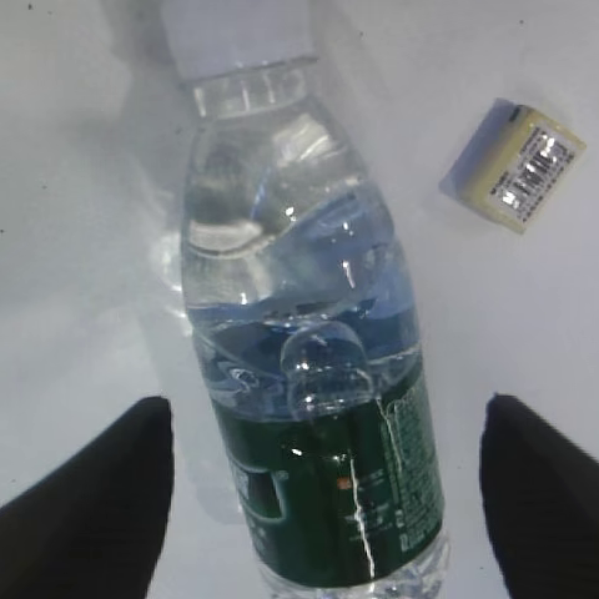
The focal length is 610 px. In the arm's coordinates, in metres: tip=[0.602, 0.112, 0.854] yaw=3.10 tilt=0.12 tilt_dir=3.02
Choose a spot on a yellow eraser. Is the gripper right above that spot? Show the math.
Yellow eraser: at (516, 166)
Going straight down, the gripper lands at: (316, 377)
Offset right in the image ~ 0.062 m
Offset up in the image ~ 0.039 m
Image right, in the arm's axes = (cos(yaw), sin(yaw)) = (cos(3.10), sin(3.10)) = (-0.999, 0.042)
Image up, in the arm's axes = (-sin(yaw), cos(yaw)) = (-0.042, -0.999)
Move = offset right * image right + offset up * image up = 0.062 * (-0.999, 0.042) + 0.039 * (-0.042, -0.999) = (-0.064, -0.036) m
Goal = tip + move = (0.602, 0.112) + (-0.064, -0.036) = (0.538, 0.076) m
Length of the move = sqrt((-0.064)**2 + (-0.036)**2) = 0.073 m
Lined up (within 0.02 m)? 0.073 >= 0.02, so no
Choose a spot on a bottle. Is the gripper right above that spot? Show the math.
Bottle: at (306, 325)
Going straight down, the gripper lands at: (316, 377)
Offset right in the image ~ -0.003 m
Offset up in the image ~ 0.013 m
Image right, in the arm's axes = (cos(yaw), sin(yaw)) = (cos(3.10), sin(3.10)) = (-0.999, 0.042)
Image up, in the arm's axes = (-sin(yaw), cos(yaw)) = (-0.042, -0.999)
Move = offset right * image right + offset up * image up = -0.003 * (-0.999, 0.042) + 0.013 * (-0.042, -0.999) = (0.002, -0.013) m
Goal = tip + move = (0.602, 0.112) + (0.002, -0.013) = (0.604, 0.099) m
Length of the move = sqrt(0.002**2 + (-0.013)**2) = 0.013 m
Lined up (within 0.02 m)? 0.013 < 0.02, so yes
